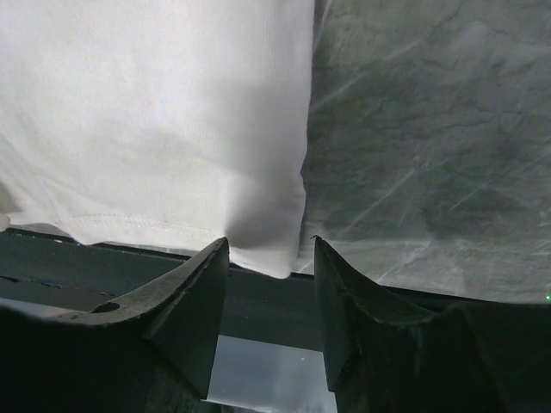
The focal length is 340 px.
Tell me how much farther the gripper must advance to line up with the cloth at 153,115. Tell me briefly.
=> Around 1.1 centimeters forward.
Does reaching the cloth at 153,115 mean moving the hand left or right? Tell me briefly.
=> Confirmed: left.
